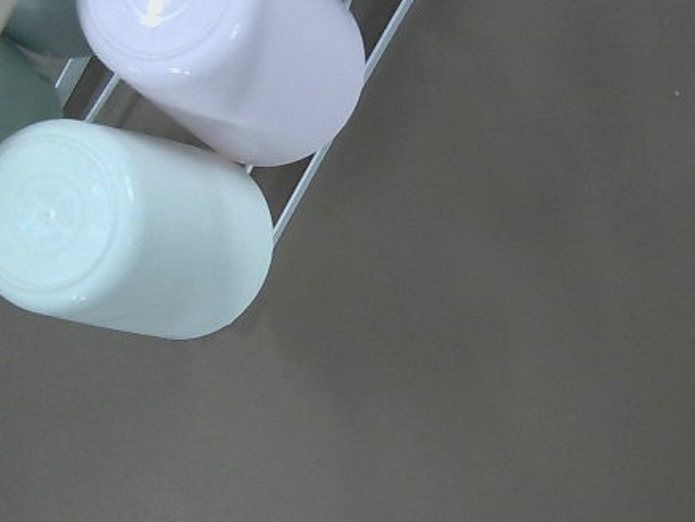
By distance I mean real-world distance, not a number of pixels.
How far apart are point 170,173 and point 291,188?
0.465 ft

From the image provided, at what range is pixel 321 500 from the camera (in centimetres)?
37.3

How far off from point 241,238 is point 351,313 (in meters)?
0.119

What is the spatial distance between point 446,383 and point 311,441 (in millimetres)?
74

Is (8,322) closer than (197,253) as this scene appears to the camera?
No

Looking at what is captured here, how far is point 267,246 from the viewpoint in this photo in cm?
27.9

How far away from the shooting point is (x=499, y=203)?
1.171ft

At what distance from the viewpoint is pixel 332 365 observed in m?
0.371

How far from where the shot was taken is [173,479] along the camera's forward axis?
384 millimetres

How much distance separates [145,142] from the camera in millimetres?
232

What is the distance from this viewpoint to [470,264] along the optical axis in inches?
14.16

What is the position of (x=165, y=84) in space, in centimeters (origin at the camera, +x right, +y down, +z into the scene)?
(-5.1, -5.0, 21.3)

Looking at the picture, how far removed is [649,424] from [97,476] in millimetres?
281

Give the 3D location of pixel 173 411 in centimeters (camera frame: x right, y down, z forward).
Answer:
(-8.8, 7.7, 38.3)

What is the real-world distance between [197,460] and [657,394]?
0.232 meters

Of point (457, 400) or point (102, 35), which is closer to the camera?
point (102, 35)

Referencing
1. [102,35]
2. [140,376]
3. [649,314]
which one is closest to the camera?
[102,35]

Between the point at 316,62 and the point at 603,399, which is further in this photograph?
the point at 603,399

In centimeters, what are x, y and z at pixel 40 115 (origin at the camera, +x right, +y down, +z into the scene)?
(-11.2, -5.3, 27.8)

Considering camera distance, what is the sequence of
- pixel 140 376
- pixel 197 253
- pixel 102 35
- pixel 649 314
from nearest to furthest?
1. pixel 102 35
2. pixel 197 253
3. pixel 649 314
4. pixel 140 376

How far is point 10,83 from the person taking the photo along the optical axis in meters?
0.256

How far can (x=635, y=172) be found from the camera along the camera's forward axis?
0.347 m

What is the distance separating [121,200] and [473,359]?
0.205m
